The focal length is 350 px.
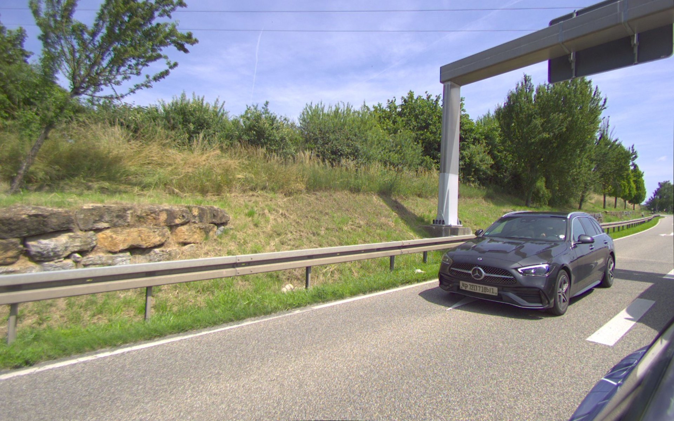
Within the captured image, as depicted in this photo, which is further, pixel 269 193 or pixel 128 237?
pixel 269 193

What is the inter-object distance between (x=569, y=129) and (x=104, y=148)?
22950mm

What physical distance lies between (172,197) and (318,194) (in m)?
4.75

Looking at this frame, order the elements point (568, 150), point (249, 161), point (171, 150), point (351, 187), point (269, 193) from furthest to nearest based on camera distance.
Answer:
point (568, 150), point (351, 187), point (249, 161), point (269, 193), point (171, 150)

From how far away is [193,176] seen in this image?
9.72 m

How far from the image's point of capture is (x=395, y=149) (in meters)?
17.3

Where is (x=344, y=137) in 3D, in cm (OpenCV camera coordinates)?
(55, -298, 1549)

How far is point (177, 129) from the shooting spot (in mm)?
11753

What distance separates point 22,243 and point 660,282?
11658 millimetres

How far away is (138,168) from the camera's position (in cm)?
907

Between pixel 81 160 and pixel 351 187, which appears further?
pixel 351 187

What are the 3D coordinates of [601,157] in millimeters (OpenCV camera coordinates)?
(20849, -3658, 26971)

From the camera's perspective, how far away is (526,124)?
20.3 meters

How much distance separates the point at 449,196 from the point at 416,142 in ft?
26.4

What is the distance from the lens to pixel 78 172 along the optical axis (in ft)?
26.3

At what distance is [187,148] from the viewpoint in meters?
11.6

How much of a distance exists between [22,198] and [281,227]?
5334 millimetres

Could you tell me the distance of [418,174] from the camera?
55.9 feet

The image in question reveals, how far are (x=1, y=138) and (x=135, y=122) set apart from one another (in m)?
4.30

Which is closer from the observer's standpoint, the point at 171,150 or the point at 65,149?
the point at 65,149

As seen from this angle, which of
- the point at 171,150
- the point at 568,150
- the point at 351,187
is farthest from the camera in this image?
the point at 568,150

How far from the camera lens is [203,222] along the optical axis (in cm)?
787

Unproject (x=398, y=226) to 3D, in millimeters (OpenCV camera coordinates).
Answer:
(2290, 680, 12107)
